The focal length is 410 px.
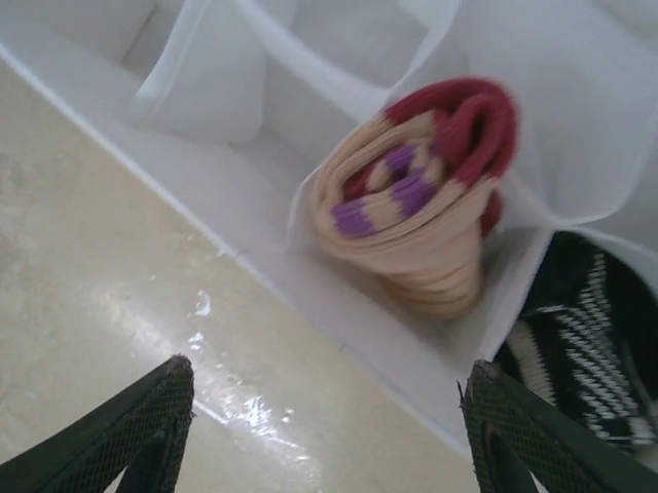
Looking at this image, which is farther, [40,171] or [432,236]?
[40,171]

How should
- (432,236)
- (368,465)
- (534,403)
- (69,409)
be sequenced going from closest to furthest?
1. (534,403)
2. (432,236)
3. (368,465)
4. (69,409)

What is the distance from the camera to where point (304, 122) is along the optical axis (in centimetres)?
22.9

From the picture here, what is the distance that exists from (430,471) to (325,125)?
20.5 cm

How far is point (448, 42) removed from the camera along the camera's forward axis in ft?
0.687

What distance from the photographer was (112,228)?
0.804 feet

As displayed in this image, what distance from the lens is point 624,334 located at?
168 millimetres

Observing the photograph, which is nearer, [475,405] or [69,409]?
[475,405]

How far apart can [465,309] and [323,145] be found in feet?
0.381

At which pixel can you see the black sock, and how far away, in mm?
(586, 319), 168 mm

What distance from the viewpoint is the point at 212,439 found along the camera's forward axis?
24.3 cm

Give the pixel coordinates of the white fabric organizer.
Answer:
[339,319]

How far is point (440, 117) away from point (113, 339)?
227 millimetres

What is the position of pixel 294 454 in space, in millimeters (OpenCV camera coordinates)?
(-19, 124, 238)

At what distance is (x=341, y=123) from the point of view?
0.742ft

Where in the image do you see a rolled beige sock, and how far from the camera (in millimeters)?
[422, 196], 132 millimeters

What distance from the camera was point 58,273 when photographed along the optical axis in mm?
251

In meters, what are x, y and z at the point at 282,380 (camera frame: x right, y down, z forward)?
(-0.026, 0.080, 0.237)

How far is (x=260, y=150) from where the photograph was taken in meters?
0.233

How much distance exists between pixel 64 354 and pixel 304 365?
0.153 m
